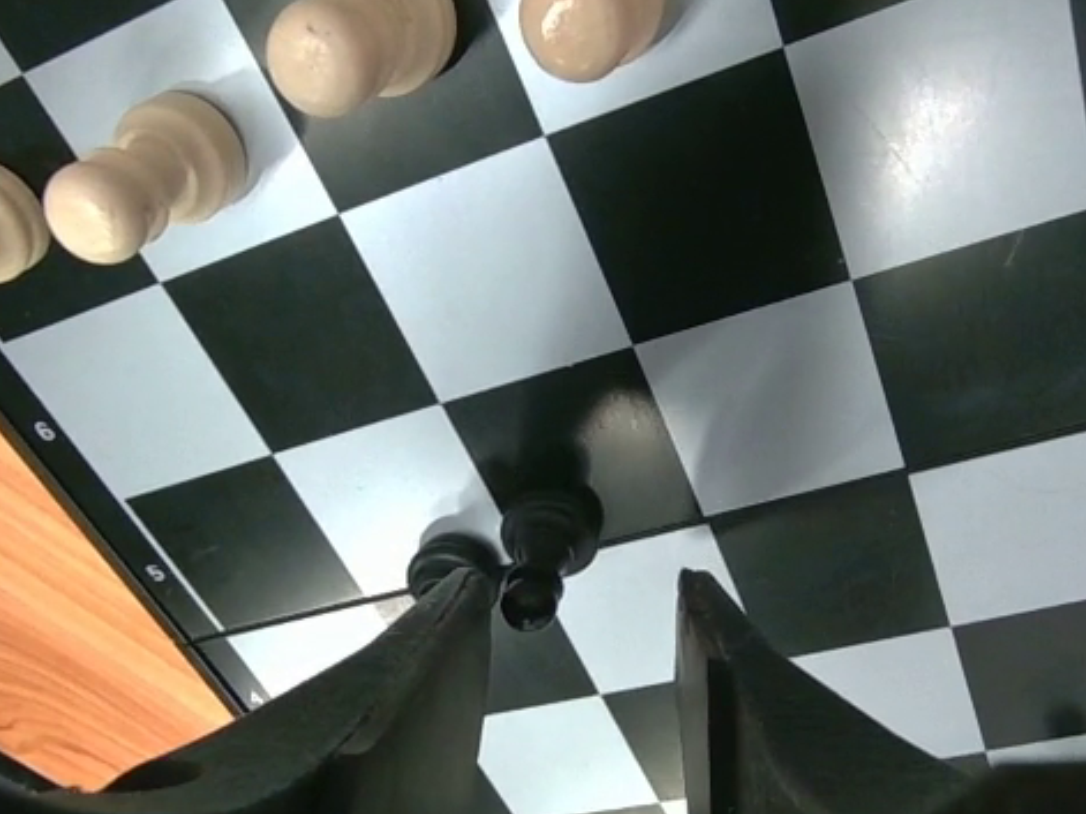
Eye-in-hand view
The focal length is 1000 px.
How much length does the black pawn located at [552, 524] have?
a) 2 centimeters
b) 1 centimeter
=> a
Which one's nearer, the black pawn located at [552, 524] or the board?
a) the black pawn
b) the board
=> b
